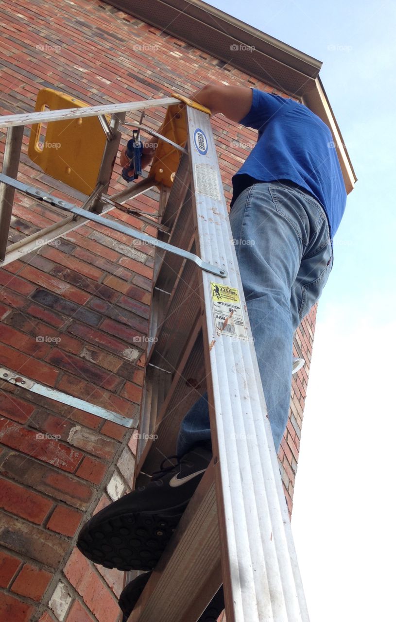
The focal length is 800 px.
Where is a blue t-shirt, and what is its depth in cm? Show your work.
Location: (293, 153)
Opposite edges: (252, 89), (343, 213)
Span in the image = sqrt((343 - 252)**2 + (213 - 89)**2) = 154 px
Physical span ~ 43.2 cm
Distance = focal length * physical span / span in the image = 800 * 43.2 / 154 = 224.4 cm
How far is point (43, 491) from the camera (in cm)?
206.9
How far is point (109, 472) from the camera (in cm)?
217.6
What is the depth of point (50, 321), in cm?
250.0
